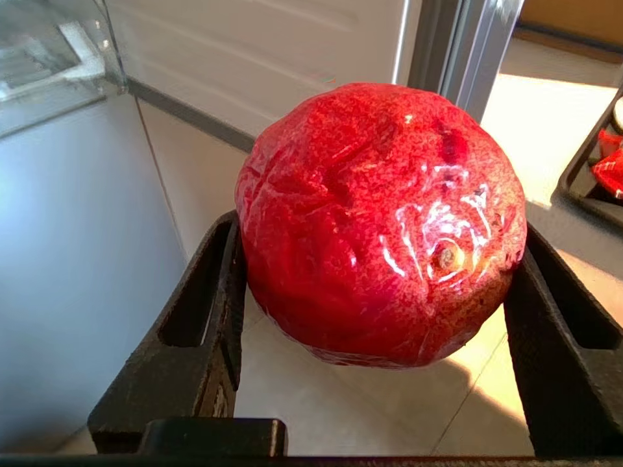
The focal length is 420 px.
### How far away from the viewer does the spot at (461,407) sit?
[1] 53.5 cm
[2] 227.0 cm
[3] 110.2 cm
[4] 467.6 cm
[3] 110.2 cm

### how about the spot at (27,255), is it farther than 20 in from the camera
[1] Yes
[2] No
[1] Yes

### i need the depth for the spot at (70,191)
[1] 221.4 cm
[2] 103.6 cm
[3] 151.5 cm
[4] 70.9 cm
[4] 70.9 cm

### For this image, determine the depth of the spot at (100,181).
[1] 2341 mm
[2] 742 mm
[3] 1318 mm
[2] 742 mm

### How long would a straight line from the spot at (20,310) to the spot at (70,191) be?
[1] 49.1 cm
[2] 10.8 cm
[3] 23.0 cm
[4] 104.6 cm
[3] 23.0 cm

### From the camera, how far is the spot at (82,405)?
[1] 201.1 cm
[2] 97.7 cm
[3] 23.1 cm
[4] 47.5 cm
[2] 97.7 cm

